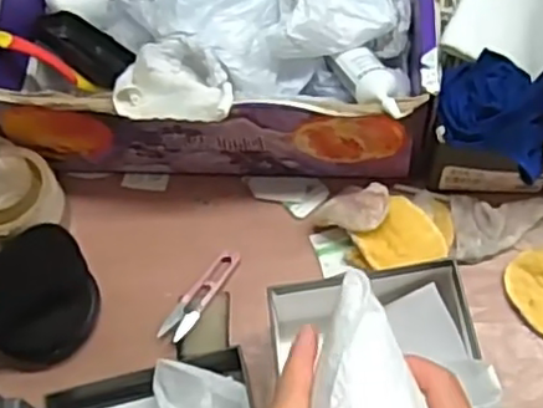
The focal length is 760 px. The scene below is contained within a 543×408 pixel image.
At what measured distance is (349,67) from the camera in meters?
0.663

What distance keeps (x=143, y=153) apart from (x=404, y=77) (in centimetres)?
25.9

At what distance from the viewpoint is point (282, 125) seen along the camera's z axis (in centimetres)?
66.8

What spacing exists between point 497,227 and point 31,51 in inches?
18.16

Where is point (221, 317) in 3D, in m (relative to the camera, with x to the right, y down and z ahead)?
(-0.043, 0.102, 0.708)

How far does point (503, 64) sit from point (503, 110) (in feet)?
0.192

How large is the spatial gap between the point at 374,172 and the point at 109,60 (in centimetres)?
28.4

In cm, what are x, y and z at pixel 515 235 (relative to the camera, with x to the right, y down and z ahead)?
(23.2, 3.0, 70.9)

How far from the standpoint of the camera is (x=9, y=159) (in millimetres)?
700

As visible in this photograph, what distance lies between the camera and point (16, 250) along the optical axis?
0.690m

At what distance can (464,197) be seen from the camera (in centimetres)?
72.7

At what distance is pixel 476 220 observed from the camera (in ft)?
2.353

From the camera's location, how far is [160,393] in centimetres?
64.5

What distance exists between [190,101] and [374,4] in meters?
0.192

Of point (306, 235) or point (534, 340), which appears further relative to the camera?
point (306, 235)

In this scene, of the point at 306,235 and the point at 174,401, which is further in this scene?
the point at 306,235

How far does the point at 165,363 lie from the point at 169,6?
0.314 m

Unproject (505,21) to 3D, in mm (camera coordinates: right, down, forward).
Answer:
(225, -176, 708)

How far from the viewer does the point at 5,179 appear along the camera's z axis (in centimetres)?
71.3

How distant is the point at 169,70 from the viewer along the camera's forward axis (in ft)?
2.222
